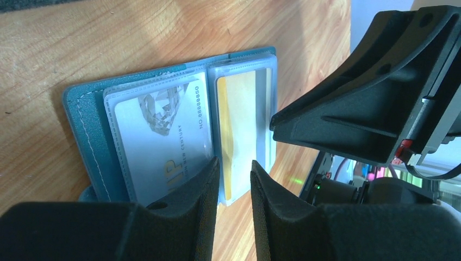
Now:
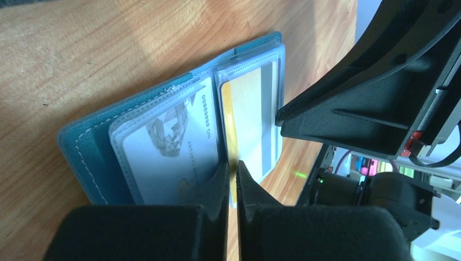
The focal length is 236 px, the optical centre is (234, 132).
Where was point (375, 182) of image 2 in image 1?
[373, 188]
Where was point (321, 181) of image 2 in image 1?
[318, 187]
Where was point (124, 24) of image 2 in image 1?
[92, 34]
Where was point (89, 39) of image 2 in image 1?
[54, 49]
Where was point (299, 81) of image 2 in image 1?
[289, 86]
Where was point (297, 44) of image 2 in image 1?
[285, 50]
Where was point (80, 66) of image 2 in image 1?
[45, 75]
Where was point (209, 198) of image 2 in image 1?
on the gripper
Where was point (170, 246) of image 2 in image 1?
on the gripper
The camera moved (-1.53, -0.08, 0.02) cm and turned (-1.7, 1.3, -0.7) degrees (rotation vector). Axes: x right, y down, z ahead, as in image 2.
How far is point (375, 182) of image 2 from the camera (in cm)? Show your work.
Same point in image 1: (373, 188)
Lens distortion: small
With the camera's turn undone = (373, 188) rotated by (1.7, -1.3, 0.7) degrees = (364, 182)
Shift in x = 364 − 375 = -11 px
Pixels from centre = 364 − 234 = 130 px
Depth = (focal length × move right − pixels from centre × move ahead) ÷ shift = (236 × (-1.53) − 130 × 0.02) ÷ (-11) = (-361.08 − 2.6) ÷ (-11) = -363.68 ÷ (-11) = 33.1 cm
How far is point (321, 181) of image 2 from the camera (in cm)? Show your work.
Same point in image 1: (318, 187)
Lens distortion: small
With the camera's turn undone = (318, 187) rotated by (1.7, -1.3, 0.7) degrees = (311, 180)
Shift in x = 311 − 321 = -10 px
Pixels from centre = 311 − 234 = 77 px
Depth = (focal length × move right − pixels from centre × move ahead) ÷ shift = (236 × (-1.53) − 77 × 0.02) ÷ (-10) = (-361.08 − 1.54) ÷ (-10) = -362.62 ÷ (-10) = 36.3 cm
